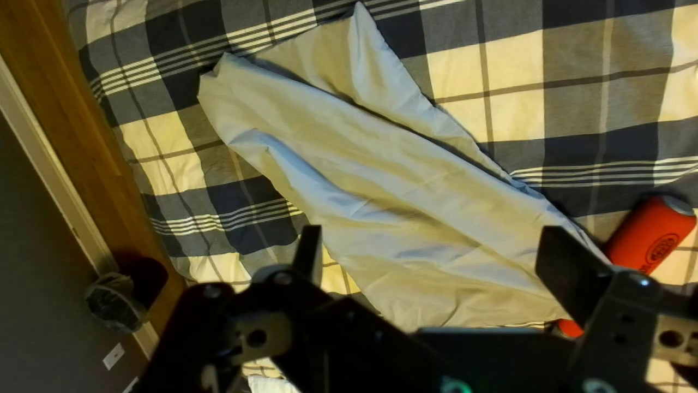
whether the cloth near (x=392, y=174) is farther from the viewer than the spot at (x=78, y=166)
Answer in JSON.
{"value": false}
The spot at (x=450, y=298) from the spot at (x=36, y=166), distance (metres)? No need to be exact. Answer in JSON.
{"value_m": 1.82}
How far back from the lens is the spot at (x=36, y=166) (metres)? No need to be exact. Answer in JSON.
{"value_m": 1.70}
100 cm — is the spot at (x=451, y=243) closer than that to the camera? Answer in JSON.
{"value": true}
